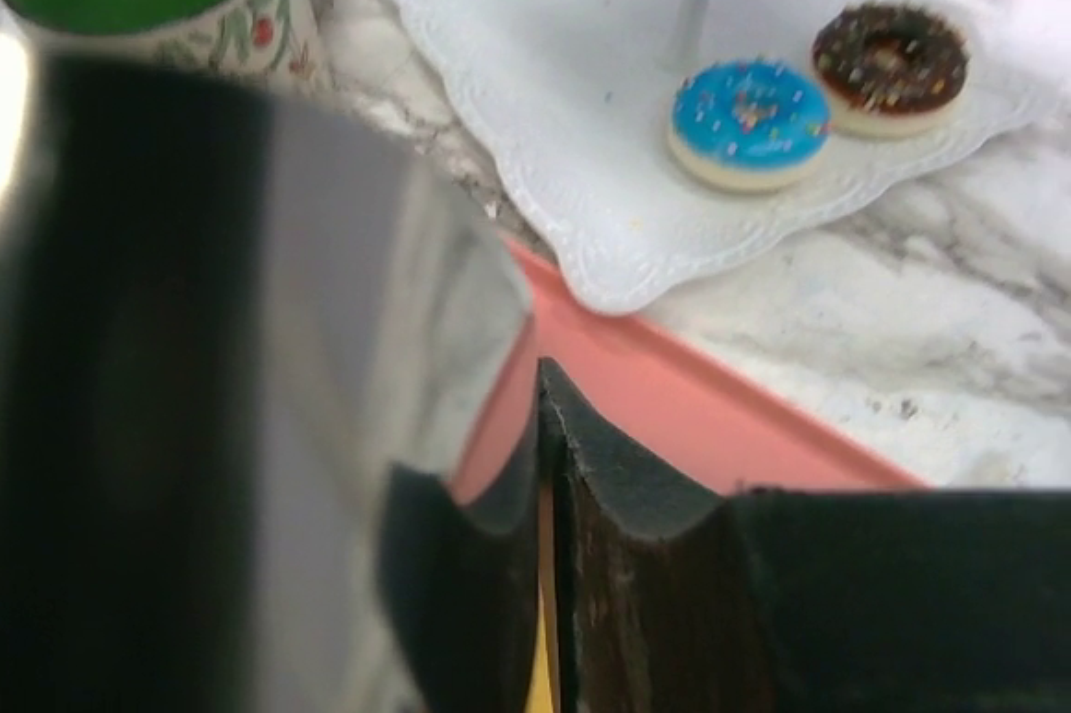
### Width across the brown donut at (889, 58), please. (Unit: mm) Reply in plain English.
In reality, the brown donut at (889, 58) is 67 millimetres wide.

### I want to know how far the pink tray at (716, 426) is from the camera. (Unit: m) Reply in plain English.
The distance from the camera to the pink tray at (716, 426) is 0.269 metres.

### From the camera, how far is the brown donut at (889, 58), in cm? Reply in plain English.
Along the camera's viewing axis, the brown donut at (889, 58) is 32.8 centimetres out.

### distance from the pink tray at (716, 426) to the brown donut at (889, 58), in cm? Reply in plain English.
Going straight from the pink tray at (716, 426) to the brown donut at (889, 58) covers 19.5 centimetres.

